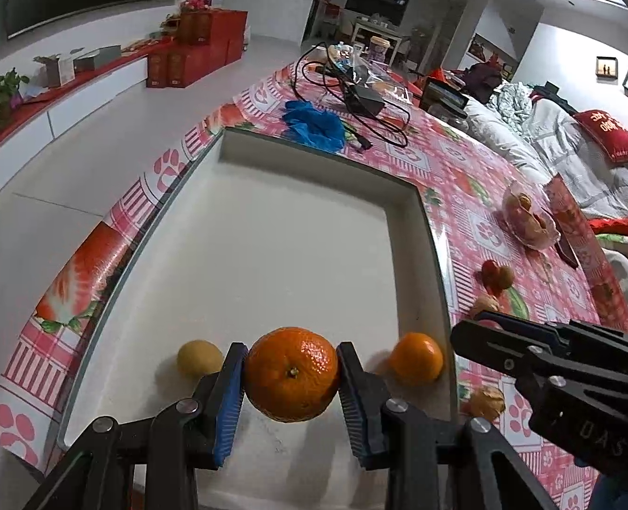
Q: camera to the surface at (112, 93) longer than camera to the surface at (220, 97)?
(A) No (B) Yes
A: (A)
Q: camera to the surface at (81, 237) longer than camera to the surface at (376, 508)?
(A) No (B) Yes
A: (B)
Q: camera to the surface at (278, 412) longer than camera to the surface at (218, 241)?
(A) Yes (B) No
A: (B)
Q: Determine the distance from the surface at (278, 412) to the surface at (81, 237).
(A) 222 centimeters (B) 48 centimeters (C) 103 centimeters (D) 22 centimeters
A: (C)
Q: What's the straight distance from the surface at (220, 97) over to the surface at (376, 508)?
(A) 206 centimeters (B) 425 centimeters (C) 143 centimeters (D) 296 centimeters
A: (A)
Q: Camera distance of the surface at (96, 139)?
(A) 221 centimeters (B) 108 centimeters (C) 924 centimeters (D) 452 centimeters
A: (B)
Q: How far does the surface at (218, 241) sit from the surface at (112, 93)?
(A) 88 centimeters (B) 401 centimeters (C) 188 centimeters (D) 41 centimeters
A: (C)
